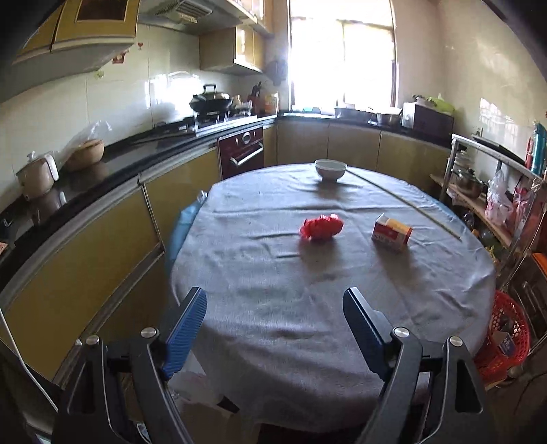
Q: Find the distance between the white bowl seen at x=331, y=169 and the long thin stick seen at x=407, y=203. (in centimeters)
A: ~28.2 cm.
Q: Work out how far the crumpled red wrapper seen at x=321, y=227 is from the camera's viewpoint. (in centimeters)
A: ~41.0 cm.
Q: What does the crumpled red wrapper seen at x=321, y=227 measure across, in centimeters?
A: ~5.2 cm.
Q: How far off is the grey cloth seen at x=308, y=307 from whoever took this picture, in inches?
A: ~11.6 in.
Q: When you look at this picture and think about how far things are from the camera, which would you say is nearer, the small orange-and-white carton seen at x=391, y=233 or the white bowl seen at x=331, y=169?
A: The small orange-and-white carton.
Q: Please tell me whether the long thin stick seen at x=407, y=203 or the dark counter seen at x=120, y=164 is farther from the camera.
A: The long thin stick.
